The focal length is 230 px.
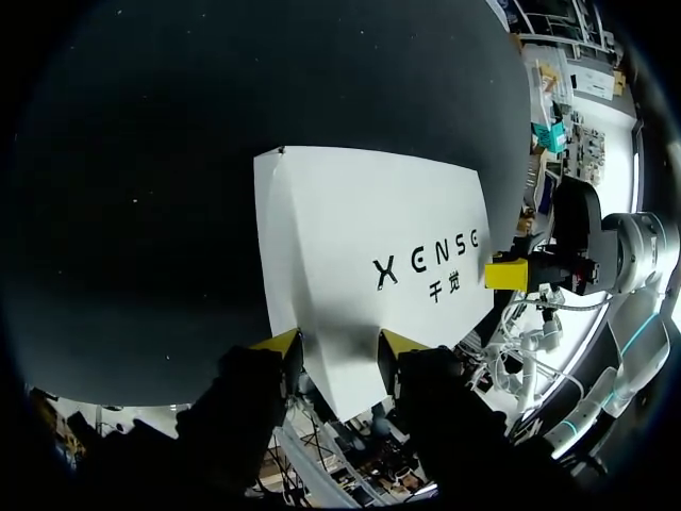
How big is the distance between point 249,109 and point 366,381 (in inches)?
6.78

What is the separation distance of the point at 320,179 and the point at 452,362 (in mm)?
97

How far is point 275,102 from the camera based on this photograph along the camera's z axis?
0.11 meters

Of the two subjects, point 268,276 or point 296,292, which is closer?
point 296,292

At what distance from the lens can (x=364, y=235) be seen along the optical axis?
0.12 meters

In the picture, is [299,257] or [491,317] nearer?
[299,257]

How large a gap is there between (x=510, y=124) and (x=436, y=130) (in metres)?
0.29

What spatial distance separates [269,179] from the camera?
10.6 centimetres

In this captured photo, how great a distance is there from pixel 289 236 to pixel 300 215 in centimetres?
1.2

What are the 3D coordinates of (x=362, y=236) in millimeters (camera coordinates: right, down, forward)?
(10, -7, 115)

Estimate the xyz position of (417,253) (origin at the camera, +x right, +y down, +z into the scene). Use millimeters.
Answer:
(48, 2, 139)

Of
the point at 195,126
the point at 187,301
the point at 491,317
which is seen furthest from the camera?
the point at 491,317

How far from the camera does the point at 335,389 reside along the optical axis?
10.8cm

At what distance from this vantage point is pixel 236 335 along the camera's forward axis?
0.486 feet

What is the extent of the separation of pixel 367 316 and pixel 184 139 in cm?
14.0

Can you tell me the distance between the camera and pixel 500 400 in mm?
2953

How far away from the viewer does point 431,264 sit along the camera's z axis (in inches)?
5.80

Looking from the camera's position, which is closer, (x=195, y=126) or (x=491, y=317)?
(x=195, y=126)

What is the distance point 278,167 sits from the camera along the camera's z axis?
3.90 inches

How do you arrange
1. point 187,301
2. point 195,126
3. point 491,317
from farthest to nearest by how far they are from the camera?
point 491,317, point 187,301, point 195,126

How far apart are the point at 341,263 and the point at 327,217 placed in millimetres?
23

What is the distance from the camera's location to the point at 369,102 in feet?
0.46

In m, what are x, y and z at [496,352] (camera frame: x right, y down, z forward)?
(1.199, 0.799, 1.315)
